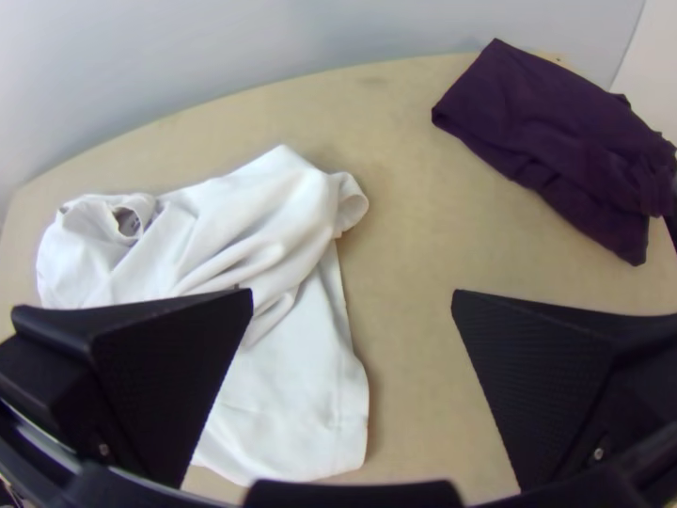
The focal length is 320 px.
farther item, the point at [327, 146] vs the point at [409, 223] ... the point at [327, 146]
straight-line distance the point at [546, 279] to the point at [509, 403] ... 0.22 m
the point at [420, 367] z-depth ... 0.24 m
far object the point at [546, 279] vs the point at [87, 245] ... the point at [87, 245]
